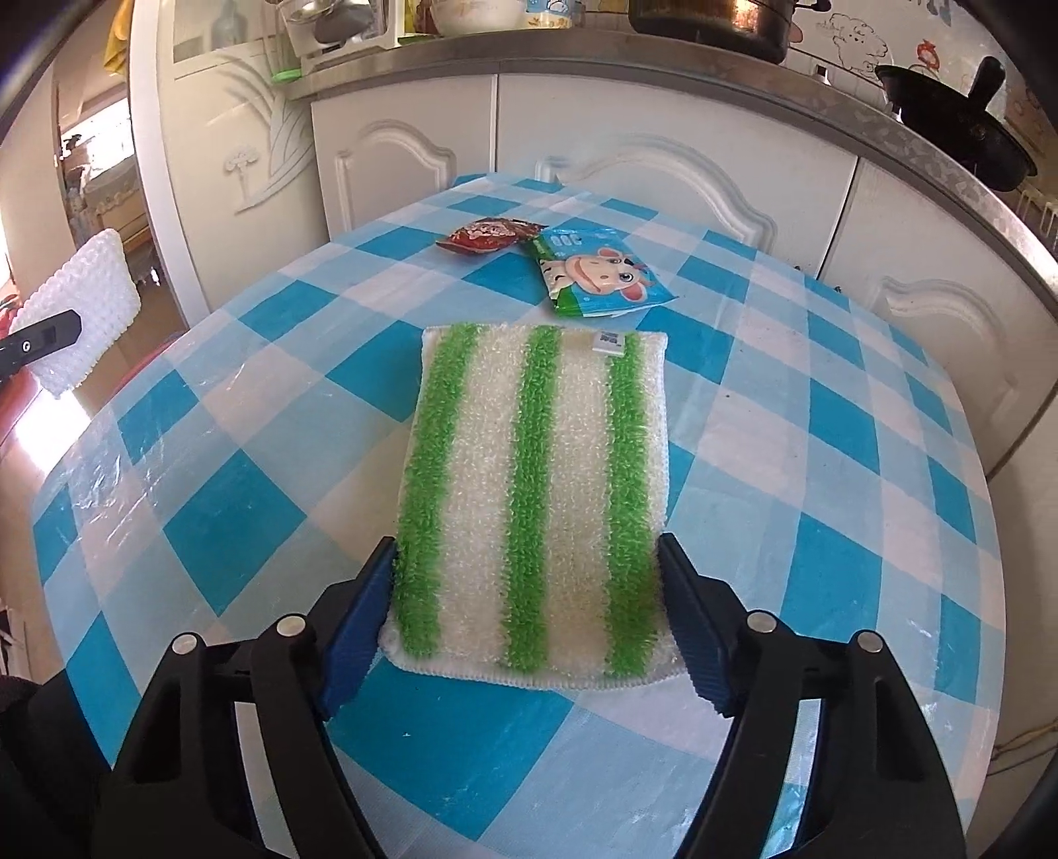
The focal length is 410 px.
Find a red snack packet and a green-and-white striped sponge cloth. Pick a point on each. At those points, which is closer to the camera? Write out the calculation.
Red snack packet: pixel (490, 234), depth ≈ 25.0 cm
Green-and-white striped sponge cloth: pixel (534, 493), depth ≈ 11.7 cm
Compare the depths: 11.7 < 25.0
Answer: green-and-white striped sponge cloth
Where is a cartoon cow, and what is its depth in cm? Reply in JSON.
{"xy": [604, 273], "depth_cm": 23.4}
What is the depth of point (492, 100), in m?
0.370
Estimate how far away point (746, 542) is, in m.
0.140
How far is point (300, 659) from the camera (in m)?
0.061
